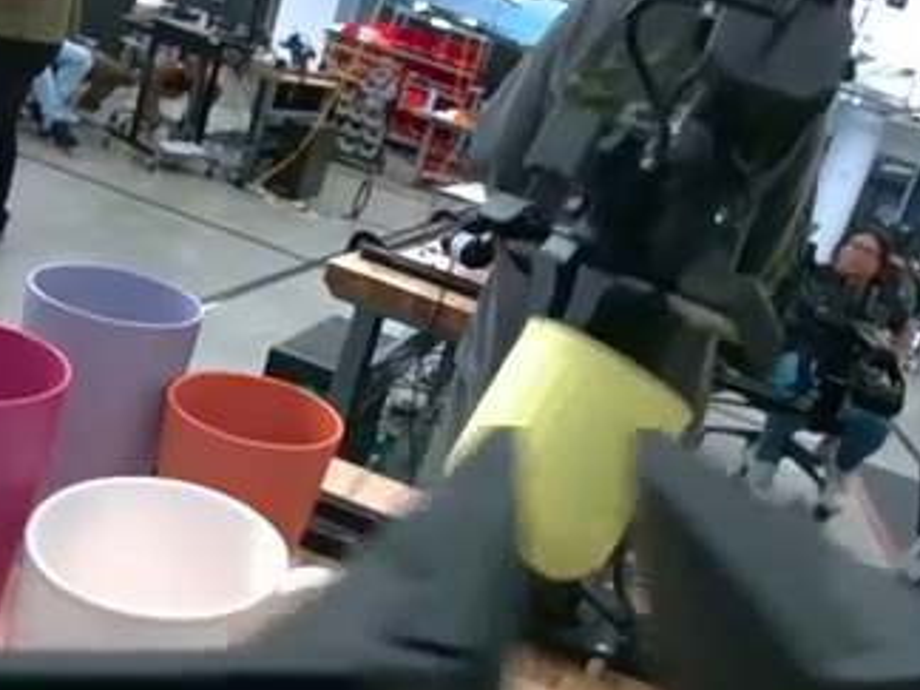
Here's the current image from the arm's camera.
Are both of these false from the camera's view: 'the orange tumbler at x=220, y=447 is left of the gripper' and 'the gripper is right of the orange tumbler at x=220, y=447'?
1. no 2. yes
=> 1
If I slice the image with a vertical cut through the gripper, which piece, right or left, would not contain the lavender plastic tumbler at x=132, y=345?
1. right 2. left
=> 1
